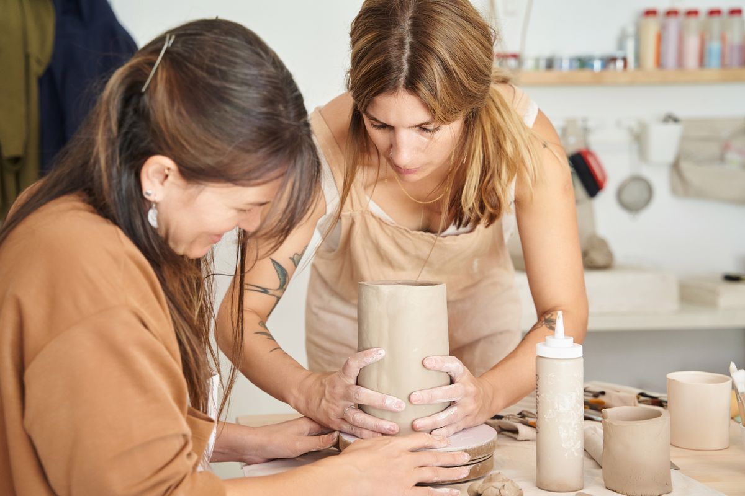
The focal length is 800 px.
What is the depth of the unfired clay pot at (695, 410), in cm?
123.3
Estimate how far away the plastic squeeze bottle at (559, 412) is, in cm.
104.5
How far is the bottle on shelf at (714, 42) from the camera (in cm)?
310.4
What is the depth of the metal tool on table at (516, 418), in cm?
137.0
